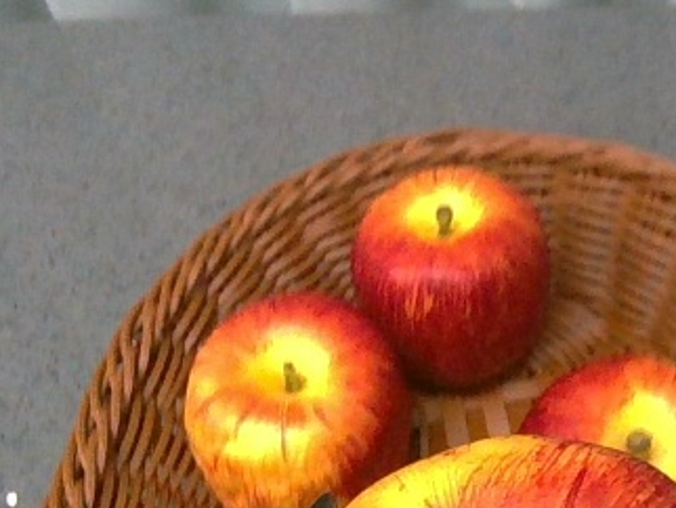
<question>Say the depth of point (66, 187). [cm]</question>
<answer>46.4 cm</answer>
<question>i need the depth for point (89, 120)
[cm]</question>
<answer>50.7 cm</answer>
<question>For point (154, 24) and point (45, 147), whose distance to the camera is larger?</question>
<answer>point (154, 24)</answer>
